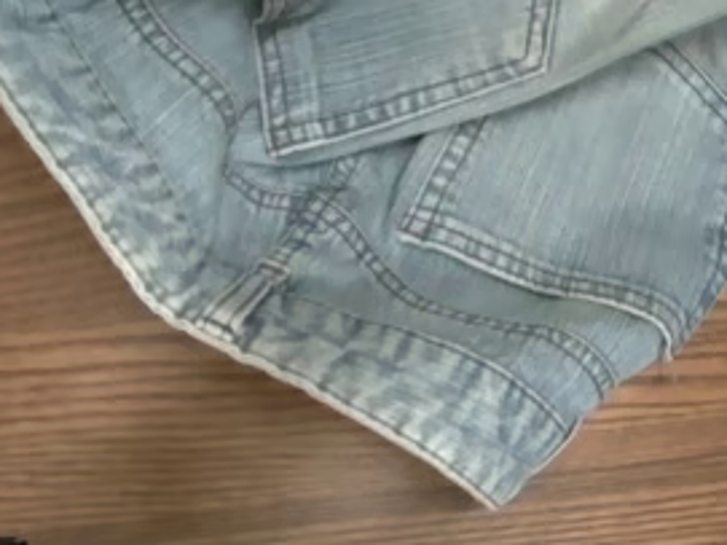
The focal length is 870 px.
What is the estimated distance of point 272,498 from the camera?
1.106ft

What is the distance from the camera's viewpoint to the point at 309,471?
1.112 ft

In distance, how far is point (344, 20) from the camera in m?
0.322

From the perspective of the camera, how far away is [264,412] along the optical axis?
1.119 feet

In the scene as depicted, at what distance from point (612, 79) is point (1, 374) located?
26.5cm

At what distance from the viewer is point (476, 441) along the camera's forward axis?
0.971 feet

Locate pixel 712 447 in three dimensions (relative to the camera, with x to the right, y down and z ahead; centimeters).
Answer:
(14.6, 7.3, 34.9)

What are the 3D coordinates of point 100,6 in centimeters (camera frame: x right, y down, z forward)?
(-8.4, -8.5, 29.2)

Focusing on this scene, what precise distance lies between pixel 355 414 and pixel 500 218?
0.330ft

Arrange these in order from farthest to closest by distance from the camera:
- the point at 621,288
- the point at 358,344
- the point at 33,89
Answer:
the point at 621,288 → the point at 358,344 → the point at 33,89

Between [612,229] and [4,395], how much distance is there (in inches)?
9.49

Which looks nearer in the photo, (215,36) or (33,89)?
(33,89)

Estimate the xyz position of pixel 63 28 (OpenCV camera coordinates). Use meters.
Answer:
(-0.093, -0.077, 0.286)

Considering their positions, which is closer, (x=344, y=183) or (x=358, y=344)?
(x=358, y=344)

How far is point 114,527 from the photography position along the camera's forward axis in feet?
1.091

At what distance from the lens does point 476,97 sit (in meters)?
0.329

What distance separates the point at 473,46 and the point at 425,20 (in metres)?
0.020

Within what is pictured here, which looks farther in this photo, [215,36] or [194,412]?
[194,412]

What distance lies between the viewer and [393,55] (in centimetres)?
32.5

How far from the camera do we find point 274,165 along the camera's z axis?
0.329 metres

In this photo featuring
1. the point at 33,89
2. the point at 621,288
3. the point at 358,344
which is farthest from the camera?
the point at 621,288

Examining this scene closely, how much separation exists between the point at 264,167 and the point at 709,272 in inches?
7.18

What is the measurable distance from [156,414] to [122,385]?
0.017 m
